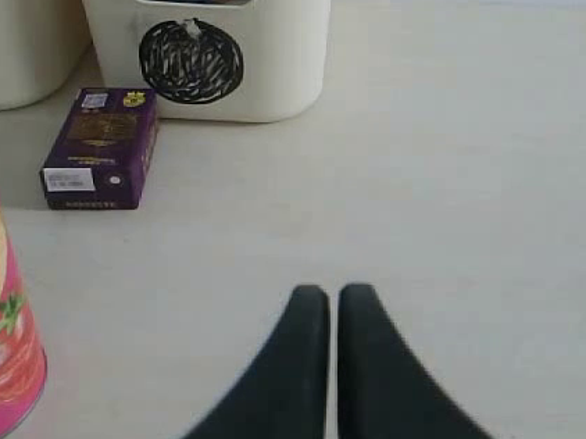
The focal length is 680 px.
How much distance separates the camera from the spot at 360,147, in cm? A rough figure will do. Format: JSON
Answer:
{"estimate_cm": 45}
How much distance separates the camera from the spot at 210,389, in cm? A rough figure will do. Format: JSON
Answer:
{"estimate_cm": 32}
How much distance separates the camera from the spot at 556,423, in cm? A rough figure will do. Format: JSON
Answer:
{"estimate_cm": 30}
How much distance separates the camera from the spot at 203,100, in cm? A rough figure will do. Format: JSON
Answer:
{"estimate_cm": 46}
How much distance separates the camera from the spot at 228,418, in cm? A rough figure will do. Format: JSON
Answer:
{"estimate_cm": 8}
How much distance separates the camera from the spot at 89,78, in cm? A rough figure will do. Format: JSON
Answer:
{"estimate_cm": 52}
